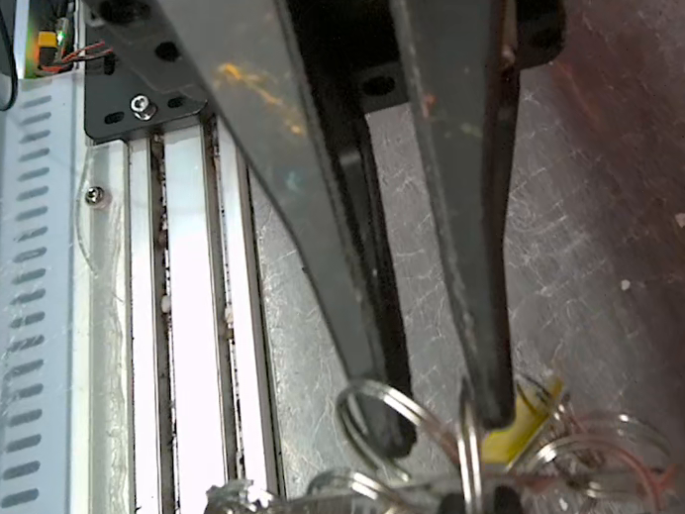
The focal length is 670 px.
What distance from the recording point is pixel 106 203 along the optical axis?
0.385 m

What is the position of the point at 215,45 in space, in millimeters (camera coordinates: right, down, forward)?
(-20, -32, 109)

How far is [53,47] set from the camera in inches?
16.74

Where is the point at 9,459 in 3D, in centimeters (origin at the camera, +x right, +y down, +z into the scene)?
(-14.7, 8.2, 35.7)

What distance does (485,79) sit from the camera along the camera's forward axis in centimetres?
10.0

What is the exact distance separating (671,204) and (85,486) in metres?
0.300

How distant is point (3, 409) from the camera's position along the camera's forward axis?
0.365 metres

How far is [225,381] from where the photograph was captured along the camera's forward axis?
1.136ft

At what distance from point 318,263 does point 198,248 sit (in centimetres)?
26.9

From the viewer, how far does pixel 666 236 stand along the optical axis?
1.010 ft

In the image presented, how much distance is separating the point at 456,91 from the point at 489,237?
0.072 ft

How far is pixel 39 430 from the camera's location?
14.07 inches

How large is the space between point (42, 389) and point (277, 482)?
0.408 feet

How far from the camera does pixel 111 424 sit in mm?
350

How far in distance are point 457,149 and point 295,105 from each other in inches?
1.03

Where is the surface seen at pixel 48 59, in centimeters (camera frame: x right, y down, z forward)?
(-16.9, -11.3, 42.3)

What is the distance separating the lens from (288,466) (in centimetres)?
32.4
